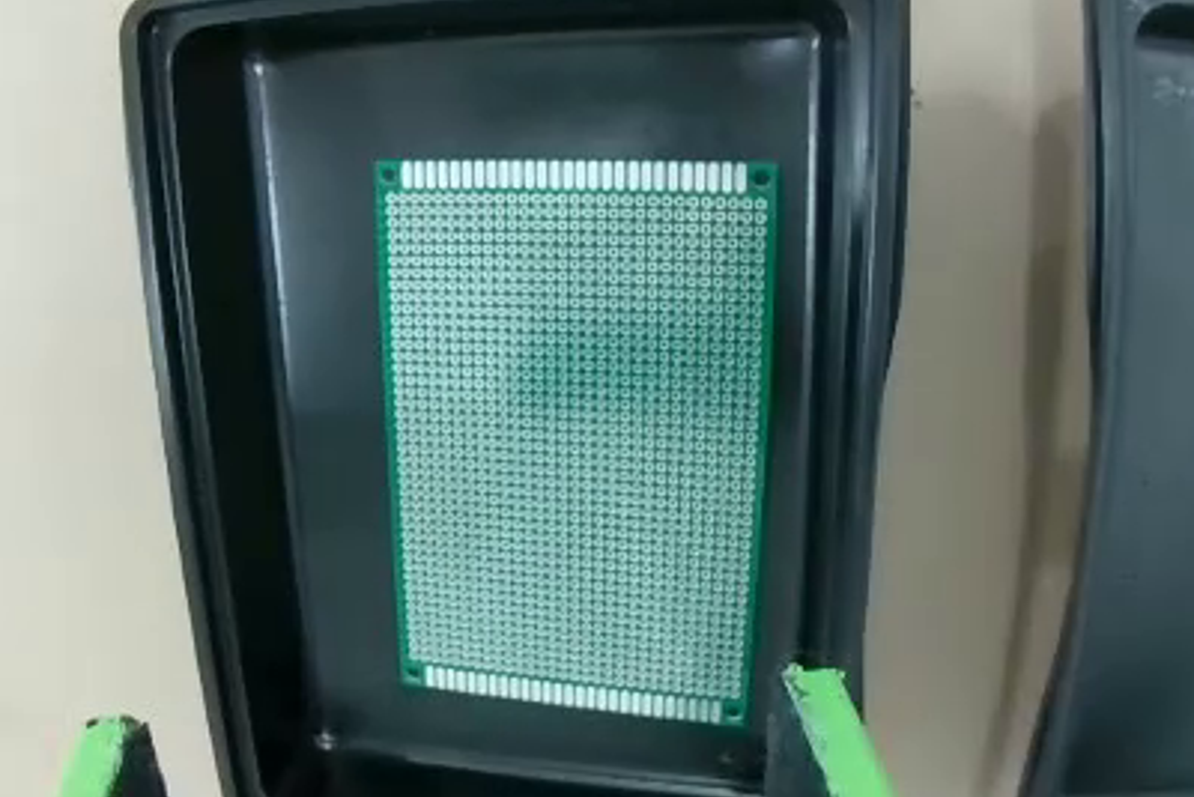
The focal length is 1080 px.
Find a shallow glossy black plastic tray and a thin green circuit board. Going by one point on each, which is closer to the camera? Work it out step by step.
Shallow glossy black plastic tray: at (667, 49), depth ≈ 18.9 cm
Thin green circuit board: at (580, 308), depth ≈ 20.9 cm
Depths: 18.9 < 20.9
Closer: shallow glossy black plastic tray
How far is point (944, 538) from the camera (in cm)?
20.6
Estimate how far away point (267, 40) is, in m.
0.196
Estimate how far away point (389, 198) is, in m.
0.211
